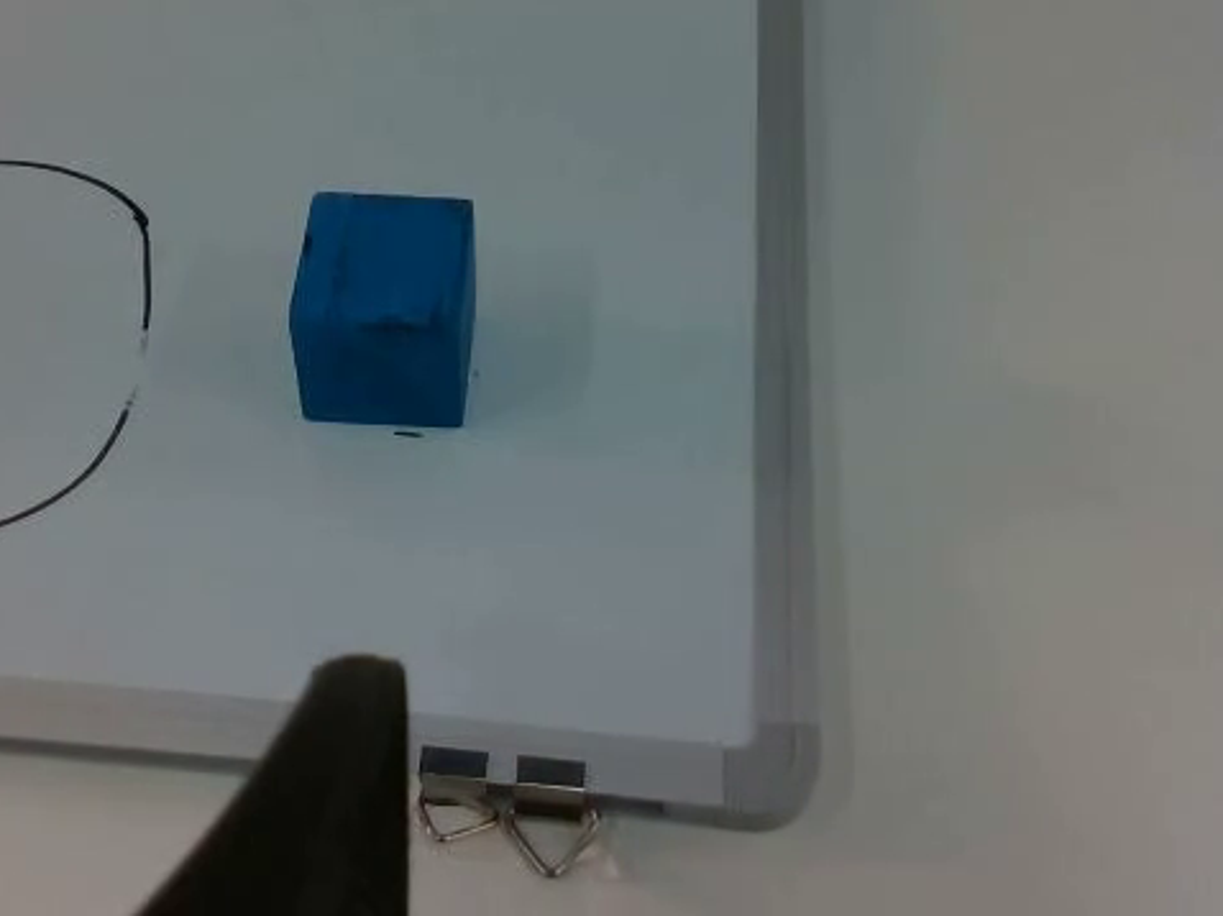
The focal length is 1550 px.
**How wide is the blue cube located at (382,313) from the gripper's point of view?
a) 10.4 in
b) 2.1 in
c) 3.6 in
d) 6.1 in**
b

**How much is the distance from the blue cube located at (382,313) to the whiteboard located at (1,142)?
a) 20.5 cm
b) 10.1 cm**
a

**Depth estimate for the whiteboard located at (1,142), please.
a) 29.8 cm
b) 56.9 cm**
b

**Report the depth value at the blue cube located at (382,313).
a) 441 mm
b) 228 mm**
a

